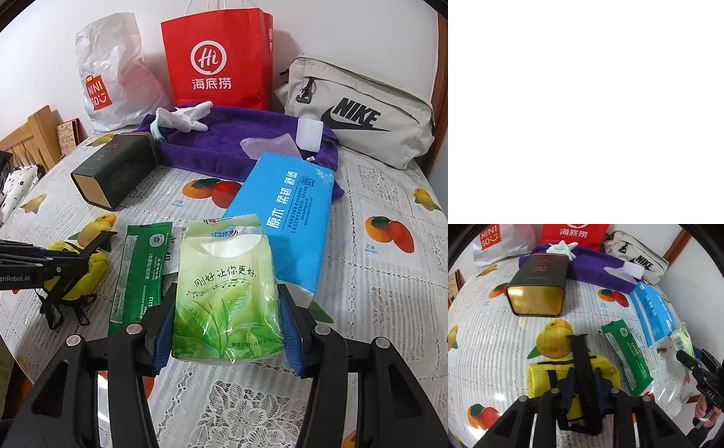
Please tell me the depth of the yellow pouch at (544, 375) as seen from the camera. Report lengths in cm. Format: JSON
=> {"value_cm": 9.9}
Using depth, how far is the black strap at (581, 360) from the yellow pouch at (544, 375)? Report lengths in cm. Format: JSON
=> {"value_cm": 4.9}
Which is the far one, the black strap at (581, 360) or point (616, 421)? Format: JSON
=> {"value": "black strap at (581, 360)"}
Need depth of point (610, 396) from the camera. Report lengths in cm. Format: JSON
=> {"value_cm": 7.4}
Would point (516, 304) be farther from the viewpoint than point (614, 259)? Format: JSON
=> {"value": false}
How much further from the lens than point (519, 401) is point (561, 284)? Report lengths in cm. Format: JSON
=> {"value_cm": 5.1}
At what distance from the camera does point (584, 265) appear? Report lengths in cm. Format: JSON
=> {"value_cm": 25.2}
